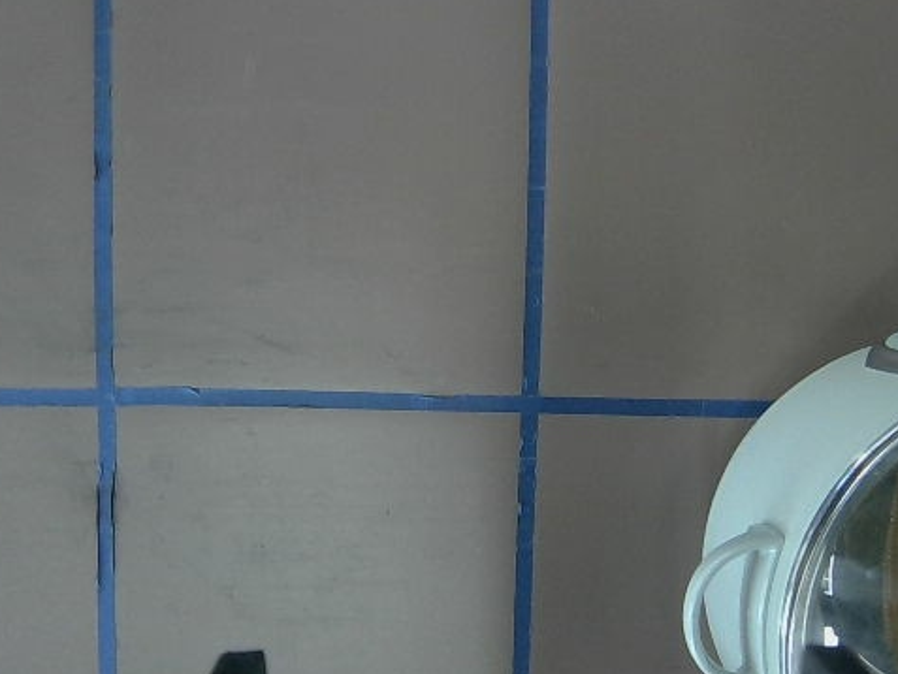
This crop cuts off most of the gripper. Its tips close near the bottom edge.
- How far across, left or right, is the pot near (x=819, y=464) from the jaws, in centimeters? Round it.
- Right by 14 centimeters
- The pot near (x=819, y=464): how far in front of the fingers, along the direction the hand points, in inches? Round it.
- About 9 inches
